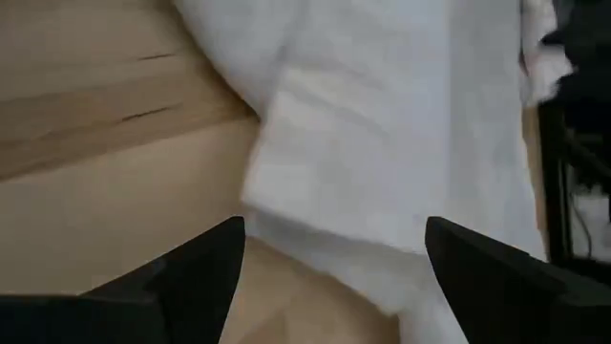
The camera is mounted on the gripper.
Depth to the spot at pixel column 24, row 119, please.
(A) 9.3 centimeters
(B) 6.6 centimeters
A
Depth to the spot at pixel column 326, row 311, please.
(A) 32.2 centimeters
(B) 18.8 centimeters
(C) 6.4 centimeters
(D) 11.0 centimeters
B
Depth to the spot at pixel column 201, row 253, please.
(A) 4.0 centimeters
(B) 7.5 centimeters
B
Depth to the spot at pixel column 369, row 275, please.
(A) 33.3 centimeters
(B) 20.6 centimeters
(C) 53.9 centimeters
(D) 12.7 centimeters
B
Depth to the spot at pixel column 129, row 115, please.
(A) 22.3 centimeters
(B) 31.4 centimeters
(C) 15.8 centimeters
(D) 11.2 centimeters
D
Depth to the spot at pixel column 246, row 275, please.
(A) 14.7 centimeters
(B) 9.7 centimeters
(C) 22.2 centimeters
A
